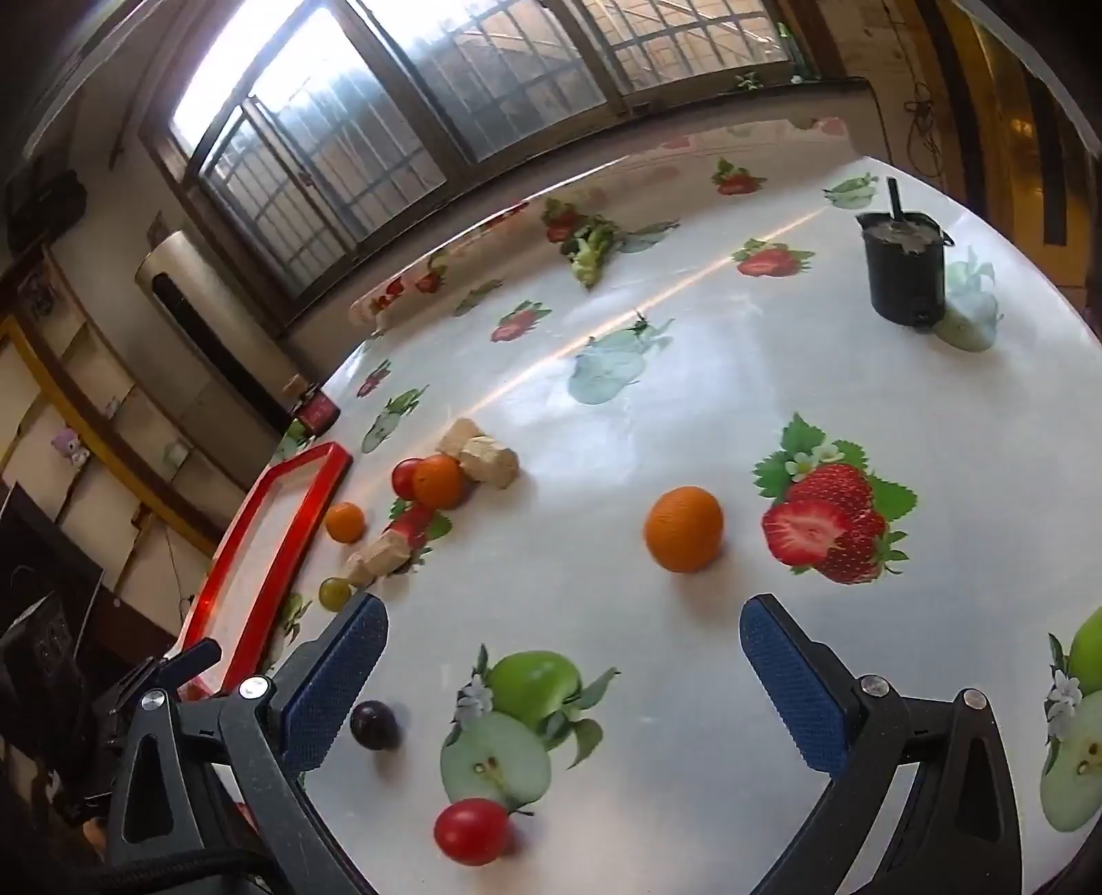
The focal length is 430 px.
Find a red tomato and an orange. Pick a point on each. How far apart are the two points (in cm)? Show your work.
Red tomato: at (472, 830), depth ~ 11.4 cm
Orange: at (684, 529), depth ~ 15.9 cm
Gap across the image ~ 13.8 cm
Depth gap = 15.9 - 11.4 = 4.5 cm
Total distance = sqrt(gap across the image**2 + depth gap**2) = sqrt(13.8**2 + 4.5**2) = 14.5 cm
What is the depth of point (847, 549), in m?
0.146
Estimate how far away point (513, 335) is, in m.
0.422
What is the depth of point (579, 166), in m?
1.073
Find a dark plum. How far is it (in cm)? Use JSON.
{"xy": [374, 723], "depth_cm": 17.5}
